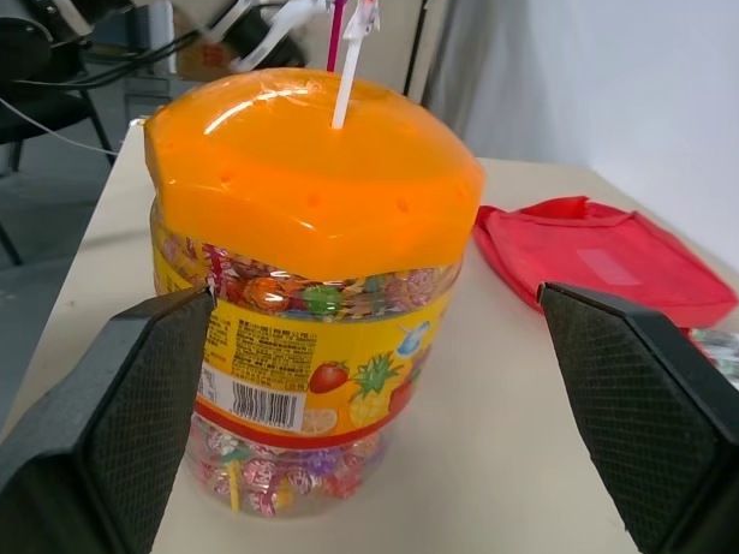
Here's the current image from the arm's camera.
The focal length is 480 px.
* **point [165, 495] observed depth:** 7.4 centimeters
* **point [231, 393] → point [165, 495] length:** 12.0 centimeters
* **point [344, 498] distance from viewpoint:** 26.0 centimeters
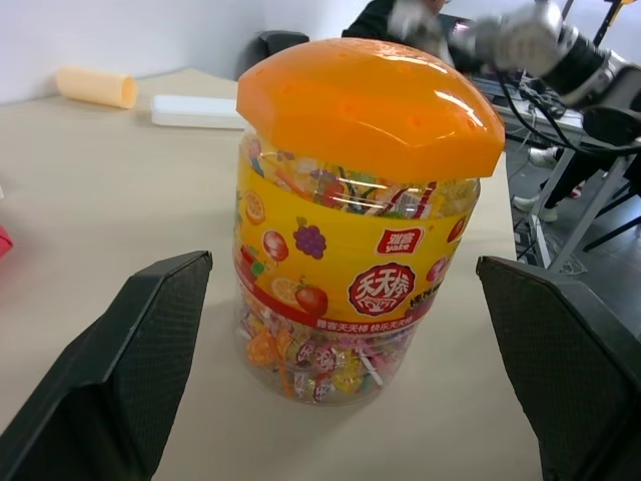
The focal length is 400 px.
* **point [395, 326] observed depth:** 17.7 centimeters
* **point [383, 278] → point [310, 389] length:** 9.4 centimeters
* **point [383, 278] distance from viewpoint:** 15.2 centimeters
